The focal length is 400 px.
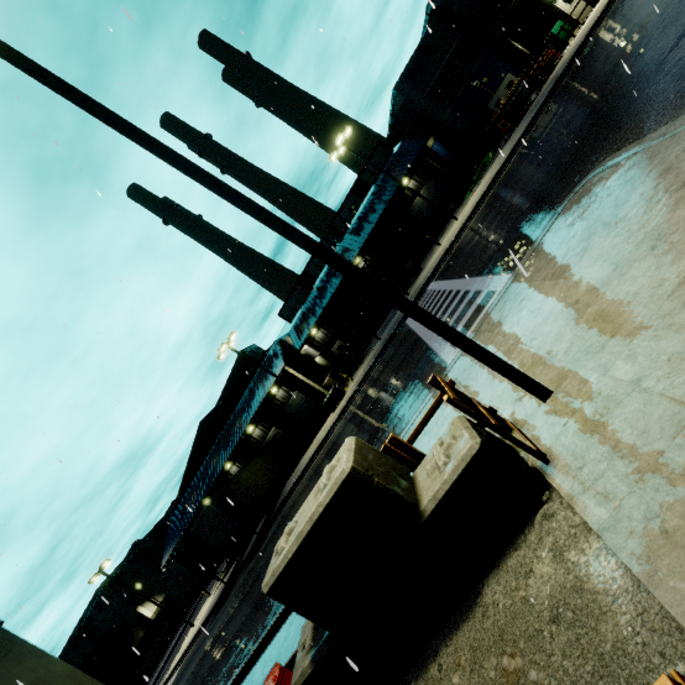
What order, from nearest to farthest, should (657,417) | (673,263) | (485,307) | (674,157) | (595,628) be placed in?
(595,628) → (657,417) → (673,263) → (674,157) → (485,307)

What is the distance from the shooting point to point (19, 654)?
6.11 m

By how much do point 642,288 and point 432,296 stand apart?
16207 mm

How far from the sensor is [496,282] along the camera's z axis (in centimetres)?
1115

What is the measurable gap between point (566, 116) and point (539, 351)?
14.3m

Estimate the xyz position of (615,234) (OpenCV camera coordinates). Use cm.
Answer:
(400, -158, 589)

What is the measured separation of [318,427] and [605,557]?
38448 mm

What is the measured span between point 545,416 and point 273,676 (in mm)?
5016

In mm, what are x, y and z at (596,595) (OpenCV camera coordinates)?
(1983, 1980, 2994)

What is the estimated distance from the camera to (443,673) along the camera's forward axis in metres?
3.96

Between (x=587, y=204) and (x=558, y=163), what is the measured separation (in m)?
6.22

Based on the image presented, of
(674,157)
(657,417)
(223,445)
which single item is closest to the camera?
(657,417)

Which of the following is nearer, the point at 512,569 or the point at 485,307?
the point at 512,569

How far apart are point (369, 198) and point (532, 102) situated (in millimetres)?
17782

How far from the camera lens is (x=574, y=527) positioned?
358 cm

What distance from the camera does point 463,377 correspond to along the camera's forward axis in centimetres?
824

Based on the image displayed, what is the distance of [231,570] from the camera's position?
32160 mm

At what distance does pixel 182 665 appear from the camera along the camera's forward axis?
27.6 metres

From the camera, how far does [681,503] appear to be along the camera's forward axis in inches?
106

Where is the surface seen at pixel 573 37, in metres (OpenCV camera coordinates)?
(16.36, -21.56, 29.14)

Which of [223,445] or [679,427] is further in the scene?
[223,445]

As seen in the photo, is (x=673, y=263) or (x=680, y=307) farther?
(x=673, y=263)

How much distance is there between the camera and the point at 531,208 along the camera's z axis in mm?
12460
